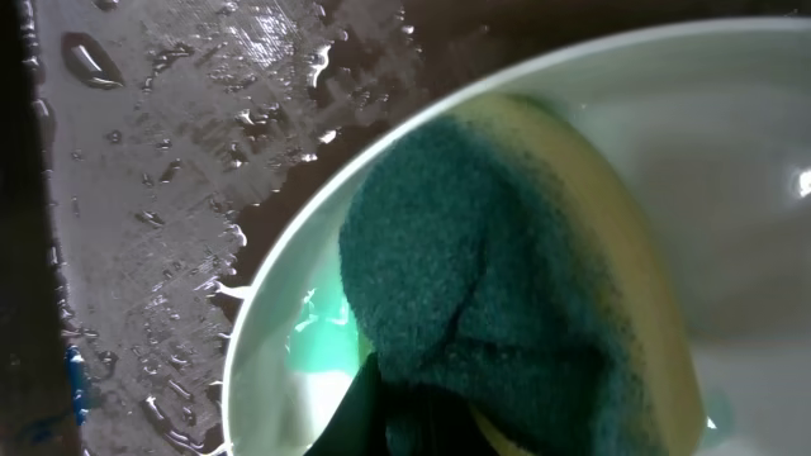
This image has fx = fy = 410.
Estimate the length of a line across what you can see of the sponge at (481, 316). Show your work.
True span ~ 6.2 cm
Edges: (378, 357), (653, 248)
Apparent span = sqrt((653 - 378)**2 + (357 - 248)**2) = 296 px
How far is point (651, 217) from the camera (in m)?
0.087
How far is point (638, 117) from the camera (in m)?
0.080
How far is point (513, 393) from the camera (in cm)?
7.8
